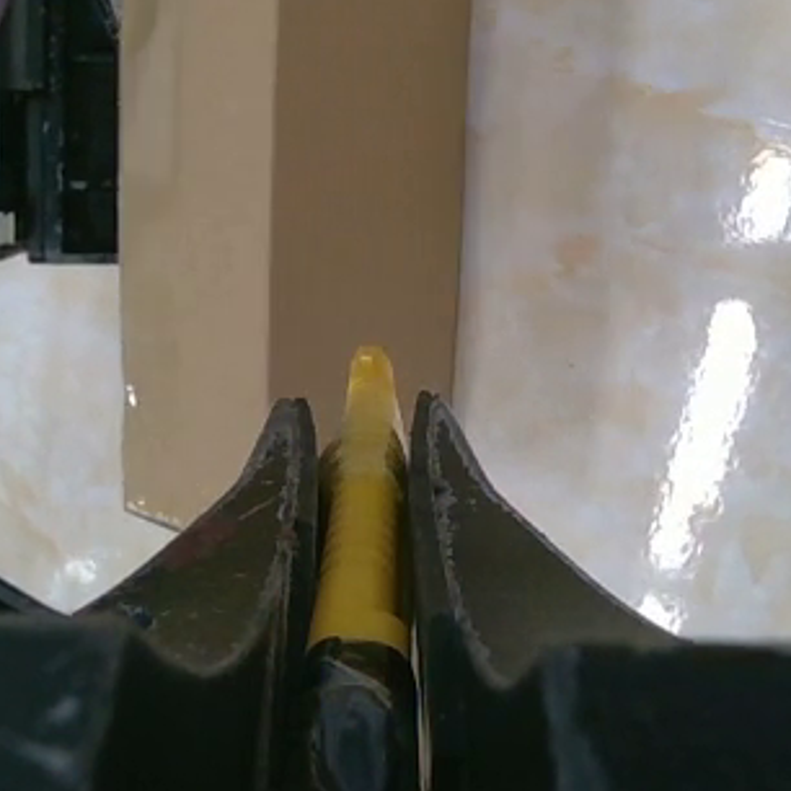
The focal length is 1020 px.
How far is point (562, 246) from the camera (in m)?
0.308
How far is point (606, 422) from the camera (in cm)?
30.8
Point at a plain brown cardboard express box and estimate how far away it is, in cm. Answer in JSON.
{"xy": [295, 29], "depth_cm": 24.5}
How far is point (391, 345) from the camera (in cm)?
29.7
